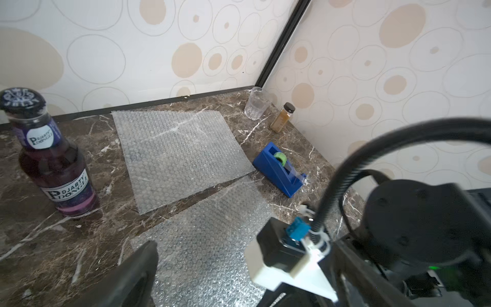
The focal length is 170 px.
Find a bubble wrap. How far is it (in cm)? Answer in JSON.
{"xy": [183, 151], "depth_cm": 44.6}
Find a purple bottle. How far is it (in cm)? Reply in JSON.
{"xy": [52, 161], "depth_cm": 19.2}
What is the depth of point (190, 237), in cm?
34.2
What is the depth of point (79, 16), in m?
0.307
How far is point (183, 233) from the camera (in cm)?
34.1
